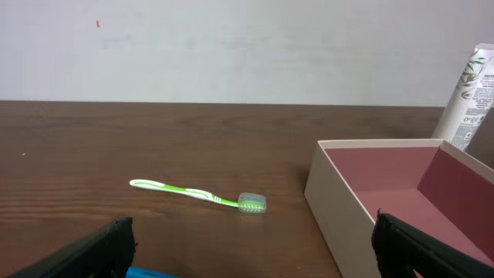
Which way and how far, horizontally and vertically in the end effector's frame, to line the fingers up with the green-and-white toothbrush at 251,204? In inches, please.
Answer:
It's 0.1 inches to the right and 5.6 inches down.
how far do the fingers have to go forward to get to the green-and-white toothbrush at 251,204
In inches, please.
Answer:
Around 7.1 inches to go.
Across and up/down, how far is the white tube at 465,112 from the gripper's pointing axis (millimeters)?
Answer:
In the end effector's frame, pointing the fingers straight at the white tube at 465,112 calls for a shift of 324 millimeters to the right and 54 millimeters down.
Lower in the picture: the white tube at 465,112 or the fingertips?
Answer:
In the picture, the fingertips appear lower than the white tube at 465,112.
